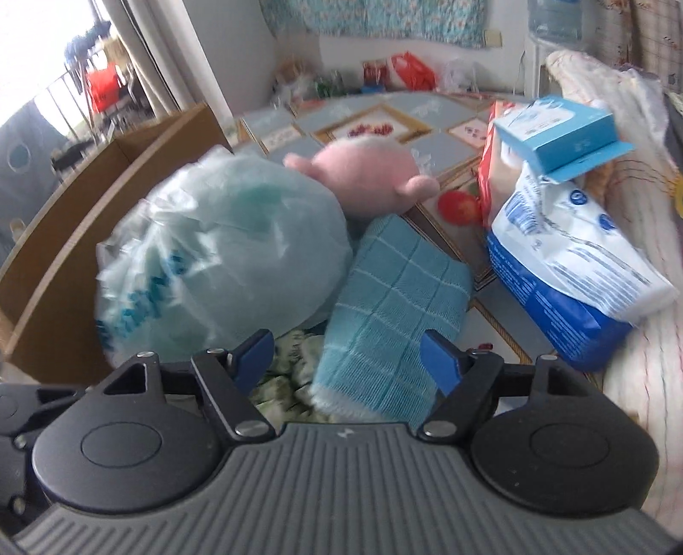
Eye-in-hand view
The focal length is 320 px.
i need the depth for the point at x=321, y=476
Roughly is fine.
4 cm.

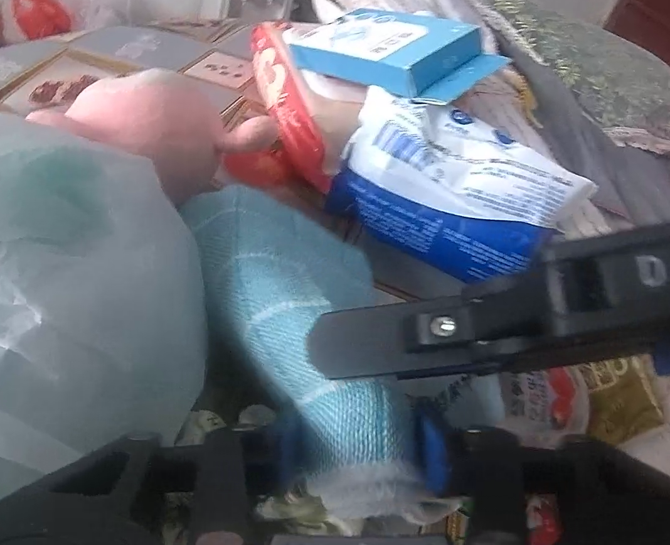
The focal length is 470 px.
i need the depth for the point at x=240, y=86
Roughly is fine.
37 cm.

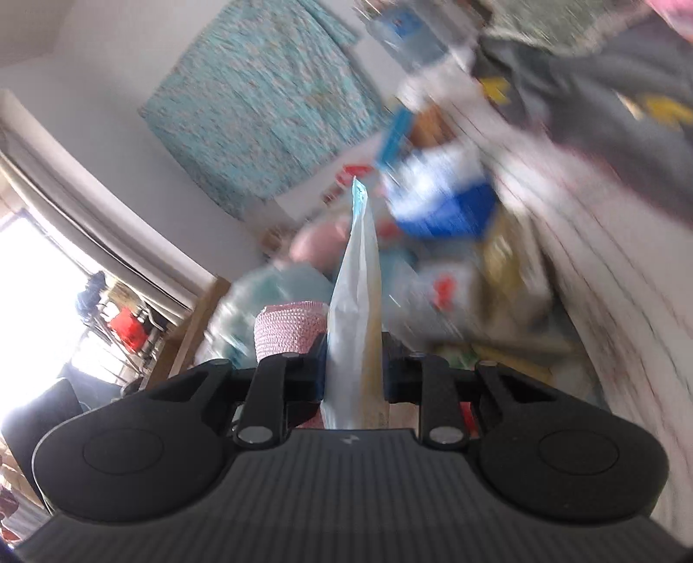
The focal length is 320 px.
i need the depth for the point at x=131, y=325
Roughly is fine.
201 cm.

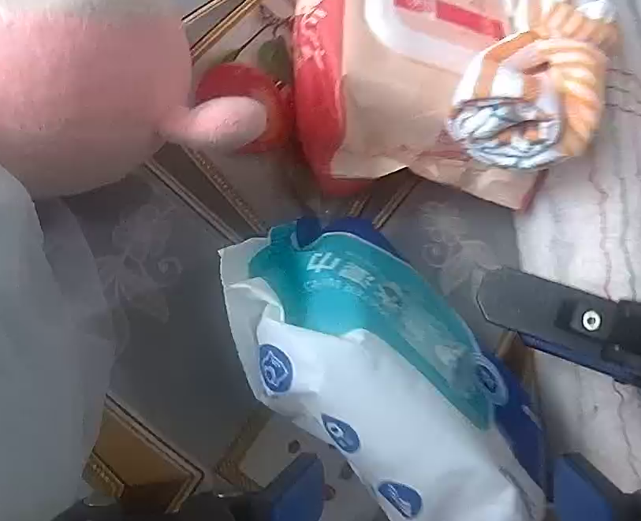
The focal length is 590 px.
i need the depth for the point at x=131, y=495
Roughly is fine.
18 cm.

